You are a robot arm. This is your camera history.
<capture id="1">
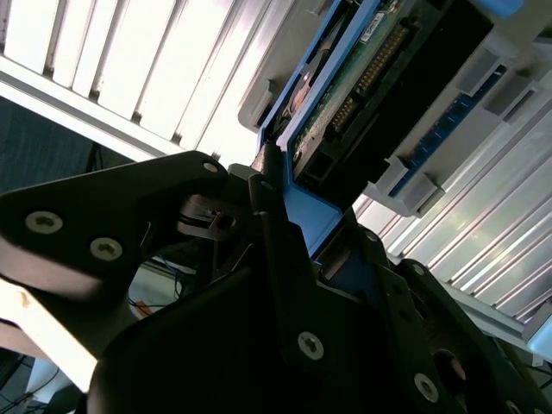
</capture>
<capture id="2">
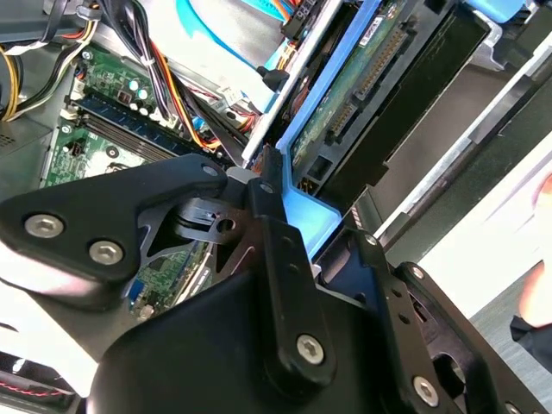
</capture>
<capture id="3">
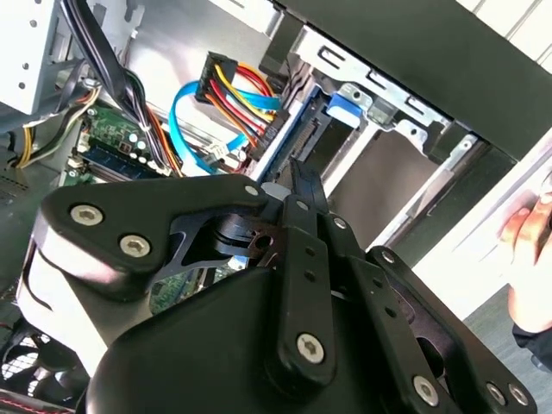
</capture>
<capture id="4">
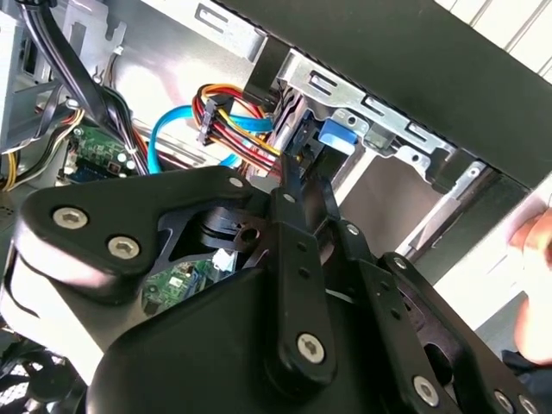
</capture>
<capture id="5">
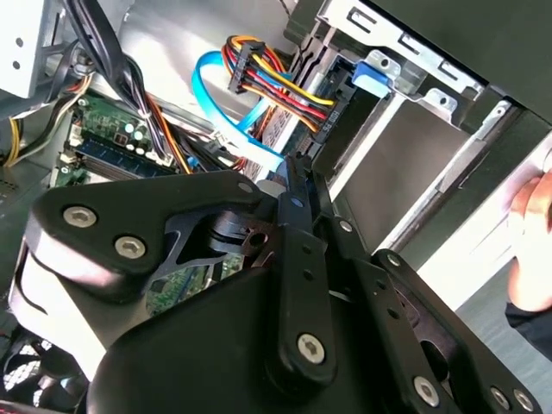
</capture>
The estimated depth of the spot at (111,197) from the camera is 80 millimeters.
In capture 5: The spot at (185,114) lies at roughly 318 millimeters from the camera.
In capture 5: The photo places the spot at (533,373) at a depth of 2011 millimeters.
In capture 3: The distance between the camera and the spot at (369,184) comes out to 286 millimeters.
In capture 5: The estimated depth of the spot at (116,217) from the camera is 75 millimeters.
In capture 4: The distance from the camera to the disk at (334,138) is 150 millimeters.
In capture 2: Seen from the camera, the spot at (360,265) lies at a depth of 107 millimeters.
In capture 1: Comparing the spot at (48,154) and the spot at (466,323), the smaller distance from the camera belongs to the spot at (466,323).
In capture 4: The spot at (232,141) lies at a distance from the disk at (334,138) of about 46 millimeters.
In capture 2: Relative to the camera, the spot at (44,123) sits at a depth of 319 millimeters.
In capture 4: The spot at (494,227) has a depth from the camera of 157 millimeters.
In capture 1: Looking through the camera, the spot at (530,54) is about 273 millimeters away.
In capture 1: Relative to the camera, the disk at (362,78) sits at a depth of 113 millimeters.
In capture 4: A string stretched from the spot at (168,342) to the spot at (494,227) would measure 155 millimeters.
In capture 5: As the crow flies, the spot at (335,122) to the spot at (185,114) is 191 millimeters.
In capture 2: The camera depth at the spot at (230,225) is 113 millimeters.
